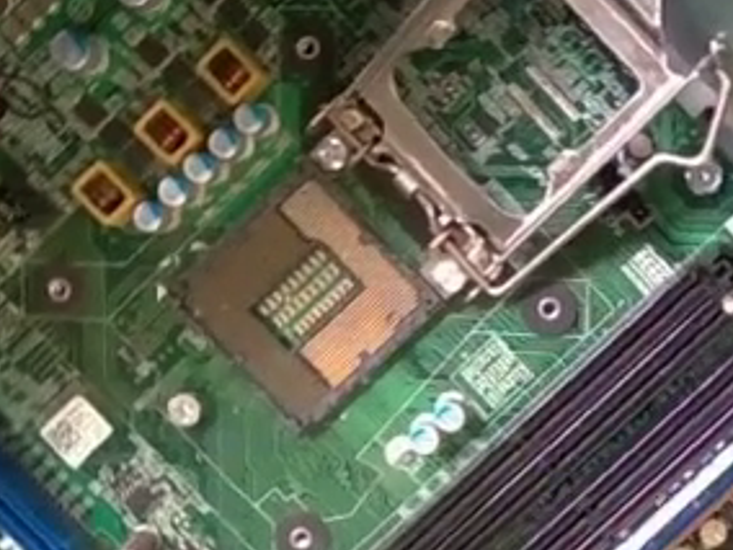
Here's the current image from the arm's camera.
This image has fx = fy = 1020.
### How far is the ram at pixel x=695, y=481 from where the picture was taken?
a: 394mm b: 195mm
b

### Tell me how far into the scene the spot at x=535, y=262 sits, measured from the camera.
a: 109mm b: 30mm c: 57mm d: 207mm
d

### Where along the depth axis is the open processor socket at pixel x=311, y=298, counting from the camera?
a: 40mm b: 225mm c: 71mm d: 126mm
b

